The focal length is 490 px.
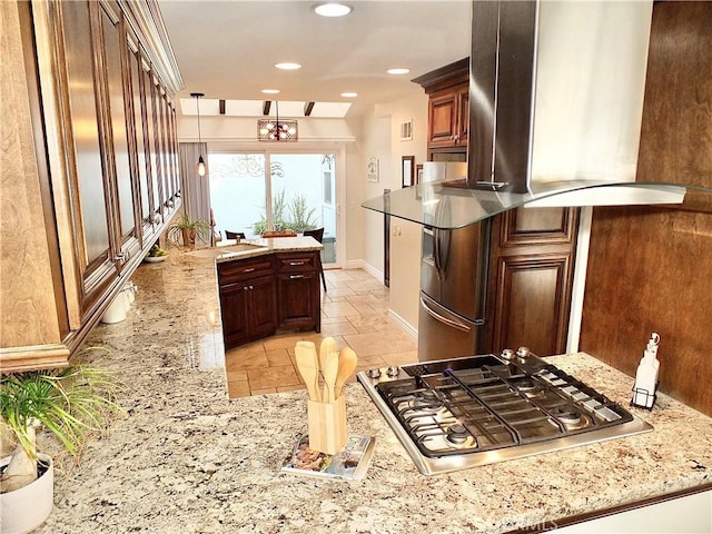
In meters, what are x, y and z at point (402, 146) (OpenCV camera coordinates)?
(0.55, -1.43, 5.84)

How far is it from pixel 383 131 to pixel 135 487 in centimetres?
693

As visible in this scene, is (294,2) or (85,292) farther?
(294,2)

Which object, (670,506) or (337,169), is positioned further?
(337,169)

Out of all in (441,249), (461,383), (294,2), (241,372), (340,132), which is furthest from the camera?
(340,132)

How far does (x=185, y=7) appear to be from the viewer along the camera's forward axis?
232cm

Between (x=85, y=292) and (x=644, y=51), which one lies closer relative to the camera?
(x=85, y=292)

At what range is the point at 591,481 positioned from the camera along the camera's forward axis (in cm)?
124

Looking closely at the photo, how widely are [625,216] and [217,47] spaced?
2574 millimetres

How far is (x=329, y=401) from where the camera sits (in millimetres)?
1290

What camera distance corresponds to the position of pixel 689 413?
1577 millimetres

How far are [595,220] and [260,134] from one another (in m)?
6.74

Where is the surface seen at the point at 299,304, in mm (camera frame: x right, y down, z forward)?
(-615, 408, 5391)

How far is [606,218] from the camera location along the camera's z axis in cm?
195

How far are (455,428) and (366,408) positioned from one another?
32 cm

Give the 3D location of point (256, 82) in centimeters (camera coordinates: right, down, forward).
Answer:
(-92, -171, 457)

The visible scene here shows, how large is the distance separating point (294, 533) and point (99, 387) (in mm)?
1079

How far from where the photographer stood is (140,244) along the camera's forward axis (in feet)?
5.85

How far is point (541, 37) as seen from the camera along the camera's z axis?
1.25 m

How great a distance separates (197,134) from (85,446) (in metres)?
7.04

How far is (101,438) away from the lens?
143 centimetres

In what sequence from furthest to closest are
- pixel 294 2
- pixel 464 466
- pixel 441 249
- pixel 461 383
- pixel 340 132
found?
1. pixel 340 132
2. pixel 441 249
3. pixel 294 2
4. pixel 461 383
5. pixel 464 466

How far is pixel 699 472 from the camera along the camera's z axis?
129 centimetres
